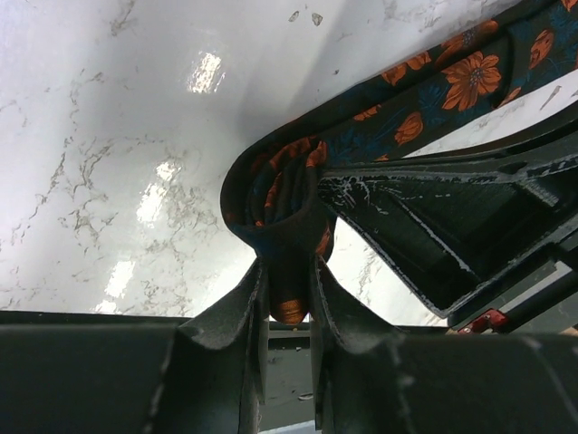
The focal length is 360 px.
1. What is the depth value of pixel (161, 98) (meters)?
About 0.15m.
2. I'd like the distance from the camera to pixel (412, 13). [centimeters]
Roughly 18cm from the viewpoint.
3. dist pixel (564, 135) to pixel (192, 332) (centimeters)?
My estimate is 15cm.
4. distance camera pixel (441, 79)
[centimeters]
About 19cm from the camera.
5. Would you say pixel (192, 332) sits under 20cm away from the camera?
yes
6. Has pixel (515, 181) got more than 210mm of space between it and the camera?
no
